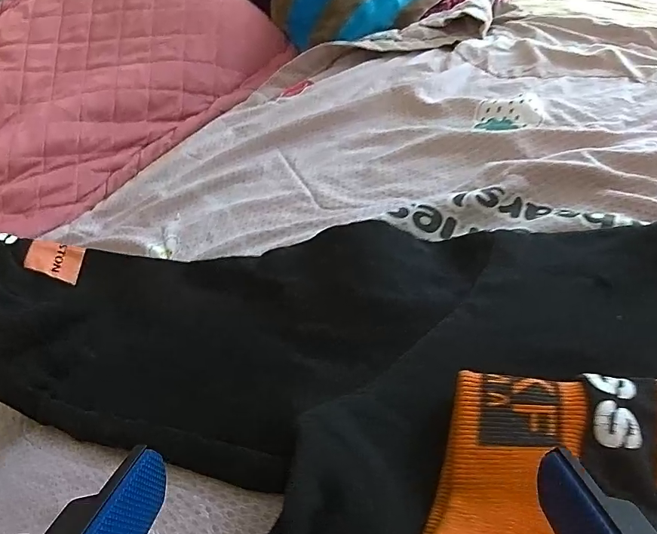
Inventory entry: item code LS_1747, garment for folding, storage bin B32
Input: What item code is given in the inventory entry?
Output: The item code given is LS_1747.
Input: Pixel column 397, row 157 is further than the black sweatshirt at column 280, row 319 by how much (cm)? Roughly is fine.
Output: ~12cm.
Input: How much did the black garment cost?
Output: Can't tell from the photo.
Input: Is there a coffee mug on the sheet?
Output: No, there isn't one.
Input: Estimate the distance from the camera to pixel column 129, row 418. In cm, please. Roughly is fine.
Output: ~21cm.
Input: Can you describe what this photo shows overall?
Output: A black garment with orange details is spread out on a pale, wrinkled printed sheet. Pink quilted fabric lies at the upper left, with something blue and brown at the top edge. Two blue-padded gripper fingers show at the bottom of the view.
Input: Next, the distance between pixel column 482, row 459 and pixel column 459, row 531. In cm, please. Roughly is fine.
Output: ~3cm.
